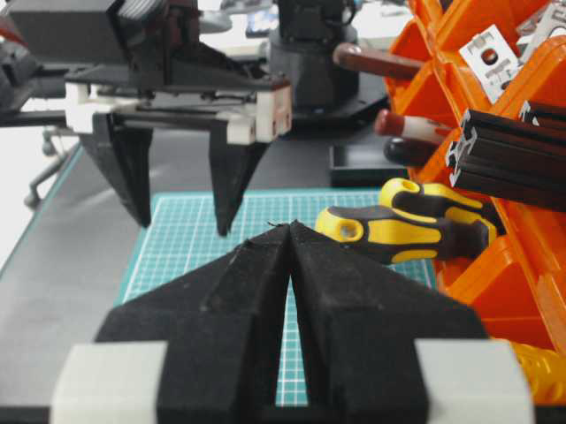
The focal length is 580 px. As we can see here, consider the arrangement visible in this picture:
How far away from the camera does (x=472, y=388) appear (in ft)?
0.21

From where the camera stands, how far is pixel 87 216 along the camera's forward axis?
1.954 feet

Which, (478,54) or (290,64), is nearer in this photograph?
(478,54)

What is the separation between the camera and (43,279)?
0.53m

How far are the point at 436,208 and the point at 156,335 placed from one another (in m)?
0.26

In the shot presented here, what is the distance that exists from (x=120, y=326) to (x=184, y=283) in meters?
0.02

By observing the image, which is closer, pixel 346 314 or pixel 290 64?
pixel 346 314

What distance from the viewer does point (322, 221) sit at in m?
0.29

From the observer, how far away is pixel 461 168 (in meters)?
0.18

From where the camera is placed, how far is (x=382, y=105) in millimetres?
732

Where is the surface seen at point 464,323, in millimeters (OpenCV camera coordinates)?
(24, 13, 75)

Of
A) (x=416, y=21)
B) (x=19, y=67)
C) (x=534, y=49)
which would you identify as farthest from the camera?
(x=19, y=67)

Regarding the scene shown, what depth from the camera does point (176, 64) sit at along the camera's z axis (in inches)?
11.90

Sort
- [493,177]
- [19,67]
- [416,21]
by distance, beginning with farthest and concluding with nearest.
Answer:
[19,67] > [416,21] > [493,177]

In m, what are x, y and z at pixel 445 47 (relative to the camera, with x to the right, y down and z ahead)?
(0.085, -0.089, 0.294)

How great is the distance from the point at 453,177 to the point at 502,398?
127mm

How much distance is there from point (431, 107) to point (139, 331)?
1.258ft

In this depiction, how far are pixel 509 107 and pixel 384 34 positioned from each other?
33.85 inches

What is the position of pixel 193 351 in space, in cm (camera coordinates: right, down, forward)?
(-1.1, 1.6, 7.0)

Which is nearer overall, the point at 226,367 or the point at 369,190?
the point at 226,367

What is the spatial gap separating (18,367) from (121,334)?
1.425 feet

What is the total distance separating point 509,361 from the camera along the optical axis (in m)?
0.07

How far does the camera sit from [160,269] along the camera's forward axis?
527 millimetres
